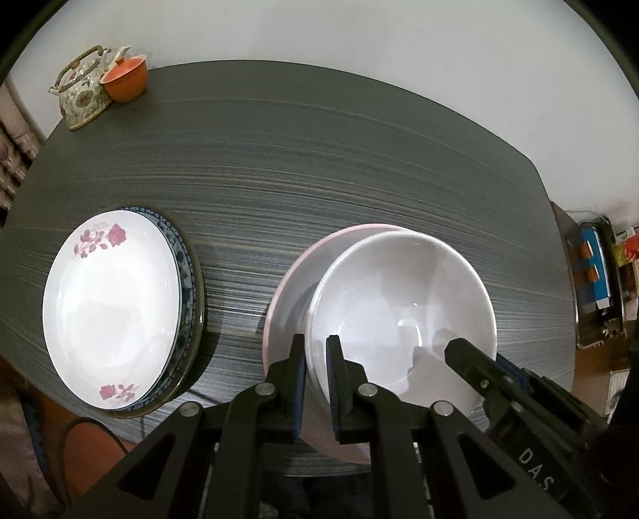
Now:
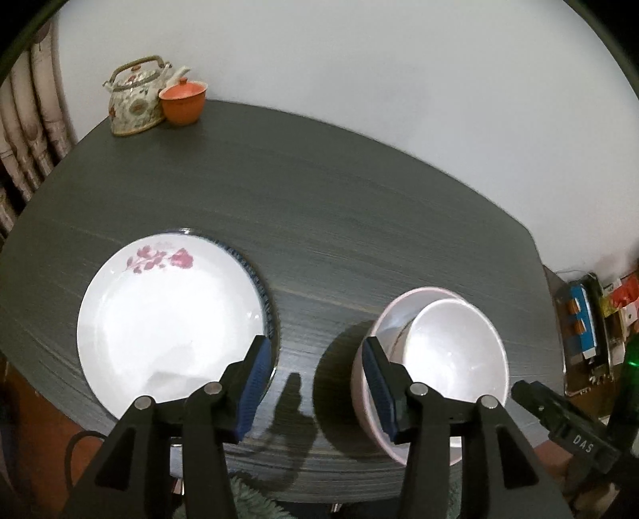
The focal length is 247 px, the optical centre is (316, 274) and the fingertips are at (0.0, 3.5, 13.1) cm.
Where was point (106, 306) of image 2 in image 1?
[62, 293]
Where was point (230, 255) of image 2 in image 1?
[154, 221]
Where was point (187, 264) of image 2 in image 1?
[122, 238]
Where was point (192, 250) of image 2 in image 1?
[123, 224]
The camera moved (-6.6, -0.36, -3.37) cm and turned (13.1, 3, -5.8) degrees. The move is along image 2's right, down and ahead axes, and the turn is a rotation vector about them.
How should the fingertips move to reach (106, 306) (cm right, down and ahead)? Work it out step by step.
In image 1: (62, 293)
Lens distortion: too large to triangulate
Depth ≈ 15.5 cm
Right of the camera ≈ -18.4 cm
Down from the camera ≈ 2.7 cm
Offset = (right, down, depth) - fingertips = (-18.4, 2.7, 15.5) - (0.0, 3.5, 13.1) = (-18.4, -0.8, 2.4) cm
Between the fingers? no
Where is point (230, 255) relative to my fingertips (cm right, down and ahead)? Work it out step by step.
In image 1: (154, 221)
Lens distortion: too large to triangulate
Depth ≈ 19.4 cm
Right of the camera ≈ -7.1 cm
Down from the camera ≈ -1.6 cm
Offset = (right, down, depth) - fingertips = (-7.1, -1.6, 19.4) - (0.0, 3.5, 13.1) = (-7.1, -5.1, 6.3) cm
Between the fingers? no
